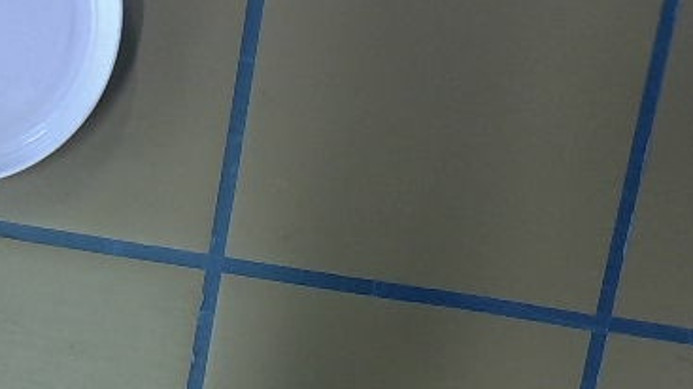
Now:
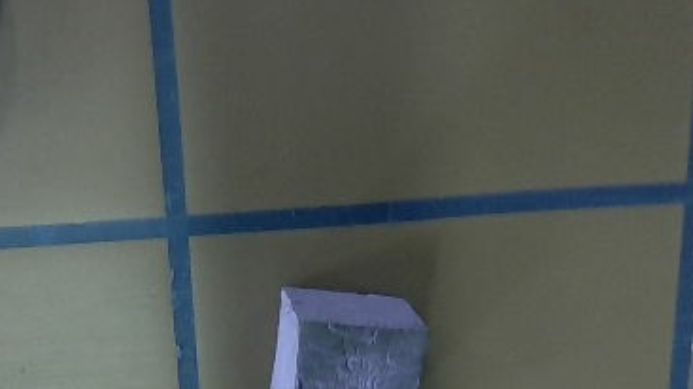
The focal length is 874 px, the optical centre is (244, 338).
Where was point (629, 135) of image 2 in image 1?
[559, 271]
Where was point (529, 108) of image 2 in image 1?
[489, 235]
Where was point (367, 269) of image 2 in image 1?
[348, 327]
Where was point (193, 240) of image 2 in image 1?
[224, 276]
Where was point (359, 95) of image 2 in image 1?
[368, 198]
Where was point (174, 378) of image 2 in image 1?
[185, 378]
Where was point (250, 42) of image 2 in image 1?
[298, 144]
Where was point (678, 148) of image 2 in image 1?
[593, 289]
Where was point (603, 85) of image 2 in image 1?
[545, 231]
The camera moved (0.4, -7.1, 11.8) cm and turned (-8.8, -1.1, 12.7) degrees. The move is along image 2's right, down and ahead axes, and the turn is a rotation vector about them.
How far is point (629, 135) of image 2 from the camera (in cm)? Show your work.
Same point in image 1: (559, 271)
Lens distortion: small
Without the rotation = (559, 271) rotated by (8.8, 1.1, -12.7) degrees = (549, 60)
Parallax in x = 549 - 629 = -80 px
Pixels from centre = 549 - 244 = 305 px
Depth = (focal length · move right - pixels from centre · move ahead) / parallax = (874 · 0.4 - 305 · 11.8) / (-80) = (349.6 - 3599) / (-80) = -3249.4 / (-80) = 40.6 cm
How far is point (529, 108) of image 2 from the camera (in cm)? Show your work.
Same point in image 1: (489, 235)
Lens distortion: small
Without the rotation = (489, 235) rotated by (8.8, 1.1, -12.7) degrees = (471, 39)
Parallax in y = 39 - 108 = -69 px
Pixels from centre = 39 - 338 = -299 px
Depth = (focal length · move down - pixels from centre · move ahead) / parallax = (874 · (-7.1) - (-299) · 11.8) / (-69) = (-6205.4 - (-3528.2)) / (-69) = -2677.2 / (-69) = 38.8 cm
